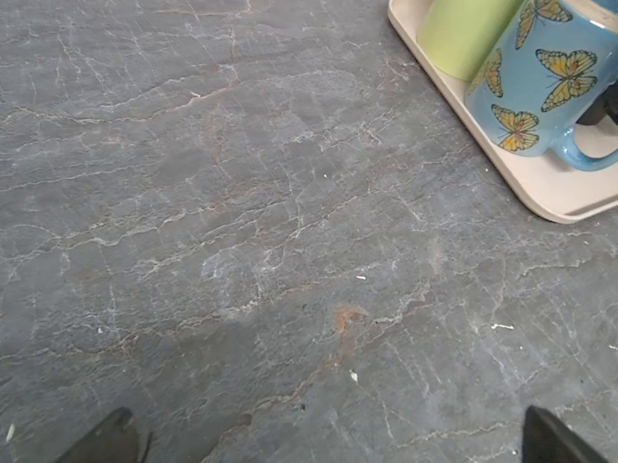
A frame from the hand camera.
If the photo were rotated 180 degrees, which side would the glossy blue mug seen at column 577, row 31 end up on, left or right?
left
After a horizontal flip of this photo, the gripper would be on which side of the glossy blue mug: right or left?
right
